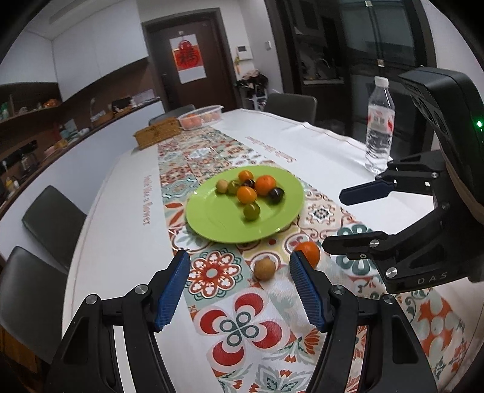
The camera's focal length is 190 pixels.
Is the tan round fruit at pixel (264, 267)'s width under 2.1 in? yes
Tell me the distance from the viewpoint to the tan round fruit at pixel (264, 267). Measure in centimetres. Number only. 21.6
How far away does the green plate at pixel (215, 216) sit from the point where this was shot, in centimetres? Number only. 33.2
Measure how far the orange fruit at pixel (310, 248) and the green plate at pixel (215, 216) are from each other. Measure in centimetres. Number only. 18.1
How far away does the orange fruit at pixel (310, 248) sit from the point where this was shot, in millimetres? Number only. 207
